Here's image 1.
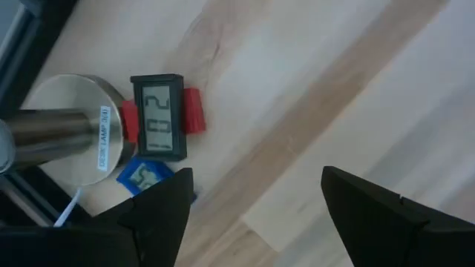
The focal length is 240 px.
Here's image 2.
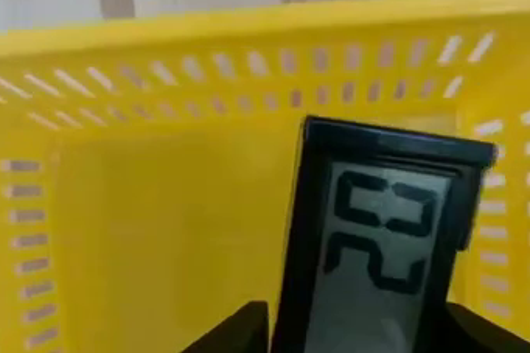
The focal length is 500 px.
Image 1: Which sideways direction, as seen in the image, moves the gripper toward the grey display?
left
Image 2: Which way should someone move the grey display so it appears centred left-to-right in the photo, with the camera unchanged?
left
